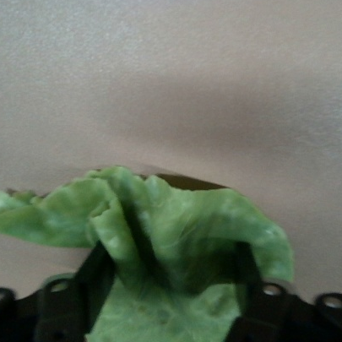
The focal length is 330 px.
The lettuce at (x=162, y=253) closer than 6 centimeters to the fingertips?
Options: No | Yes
Yes
